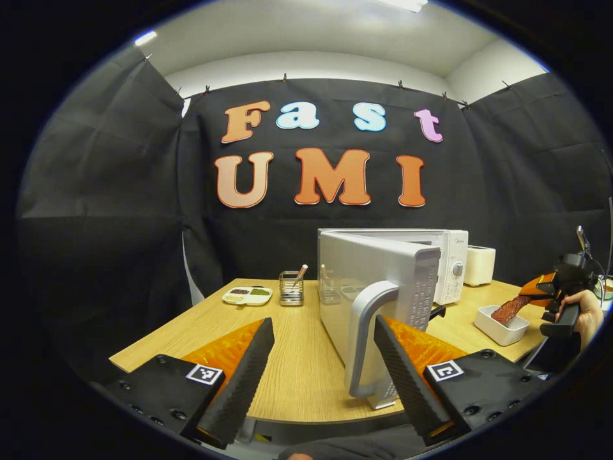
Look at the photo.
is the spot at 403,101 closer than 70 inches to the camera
yes
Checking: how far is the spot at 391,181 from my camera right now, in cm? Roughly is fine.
95
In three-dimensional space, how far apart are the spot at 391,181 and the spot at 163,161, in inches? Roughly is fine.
47
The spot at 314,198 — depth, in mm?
954
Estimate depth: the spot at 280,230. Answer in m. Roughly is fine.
0.97
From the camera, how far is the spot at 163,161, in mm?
823
